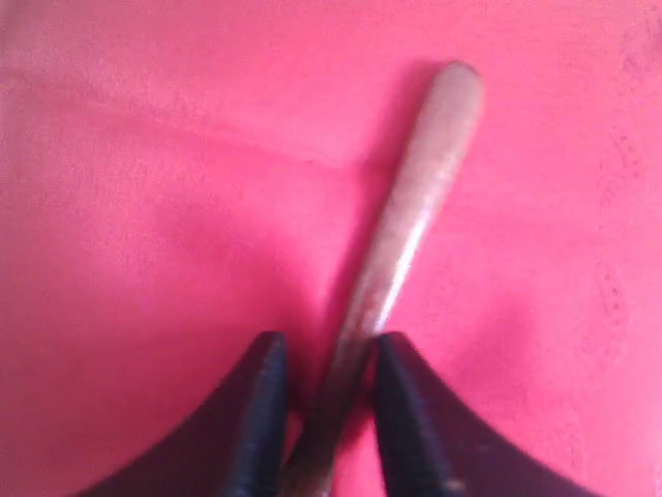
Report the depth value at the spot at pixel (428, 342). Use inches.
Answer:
Approx. 4.8 inches.
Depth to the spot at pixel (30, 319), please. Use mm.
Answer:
Approx. 125 millimeters.
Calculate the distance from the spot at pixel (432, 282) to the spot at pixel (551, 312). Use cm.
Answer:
Approx. 3.0 centimeters.
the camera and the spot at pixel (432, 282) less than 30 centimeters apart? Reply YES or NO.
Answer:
YES.
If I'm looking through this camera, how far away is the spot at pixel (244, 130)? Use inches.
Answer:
Approx. 5.1 inches.
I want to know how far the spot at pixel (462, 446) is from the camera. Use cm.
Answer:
Approx. 7.3 centimeters.
